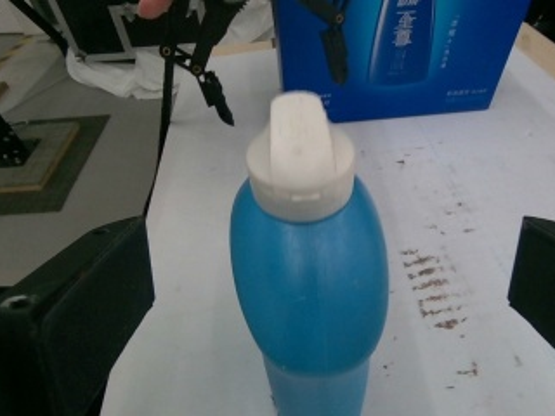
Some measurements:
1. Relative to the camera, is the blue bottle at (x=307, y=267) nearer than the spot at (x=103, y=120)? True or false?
True
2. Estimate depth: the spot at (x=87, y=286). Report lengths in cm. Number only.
7
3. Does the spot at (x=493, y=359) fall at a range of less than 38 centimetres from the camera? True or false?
True
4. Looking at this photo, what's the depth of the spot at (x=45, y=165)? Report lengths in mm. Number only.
1479
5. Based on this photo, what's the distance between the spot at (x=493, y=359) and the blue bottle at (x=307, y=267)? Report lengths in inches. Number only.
8
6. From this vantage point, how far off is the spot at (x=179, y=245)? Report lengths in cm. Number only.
34
